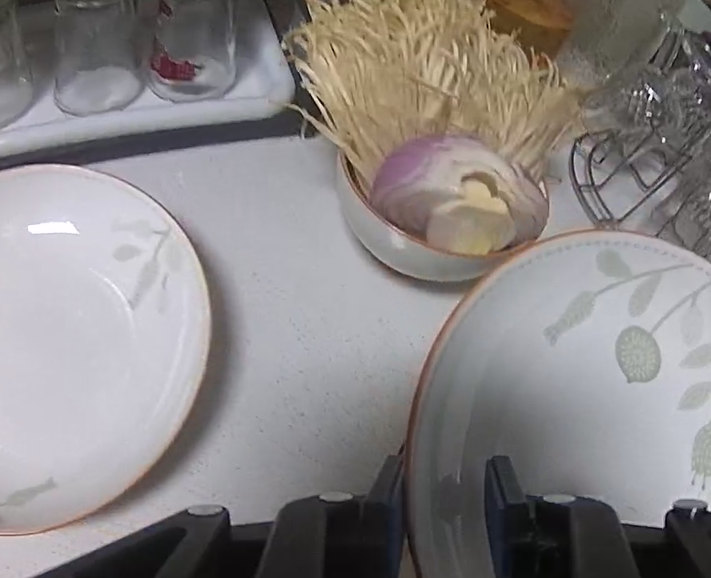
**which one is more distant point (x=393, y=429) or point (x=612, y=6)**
Point (x=612, y=6) is more distant.

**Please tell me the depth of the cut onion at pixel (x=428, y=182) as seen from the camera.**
Looks like 0.261 m.

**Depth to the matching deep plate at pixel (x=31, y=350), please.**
The depth is 0.263 m.

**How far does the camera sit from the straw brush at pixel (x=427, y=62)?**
Depth: 0.292 m.

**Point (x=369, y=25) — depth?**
Somewhere near 0.283 m.

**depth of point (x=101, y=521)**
The camera is 0.236 m from point (x=101, y=521).

